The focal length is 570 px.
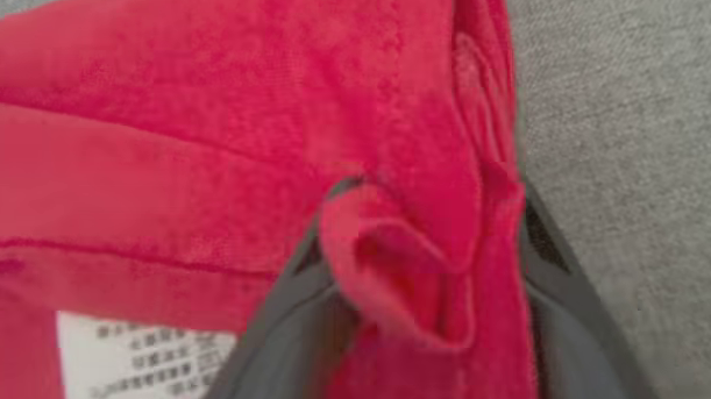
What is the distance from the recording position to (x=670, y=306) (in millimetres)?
80

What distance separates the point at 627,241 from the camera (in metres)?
0.084

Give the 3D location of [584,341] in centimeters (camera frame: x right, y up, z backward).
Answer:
(2.8, -1.7, -6.9)

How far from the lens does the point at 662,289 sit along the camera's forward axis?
3.17 inches

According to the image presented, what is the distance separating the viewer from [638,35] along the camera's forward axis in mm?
93

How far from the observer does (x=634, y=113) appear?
0.089 metres

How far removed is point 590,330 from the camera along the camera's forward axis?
2.74 inches

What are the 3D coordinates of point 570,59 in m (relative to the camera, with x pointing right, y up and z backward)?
(0.038, 0.025, -0.096)

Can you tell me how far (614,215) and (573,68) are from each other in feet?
0.091

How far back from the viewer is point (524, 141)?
0.094m

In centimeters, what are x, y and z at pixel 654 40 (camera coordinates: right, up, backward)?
(5.2, 2.8, -9.2)

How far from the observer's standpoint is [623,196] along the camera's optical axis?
8.6cm

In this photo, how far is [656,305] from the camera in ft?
0.264
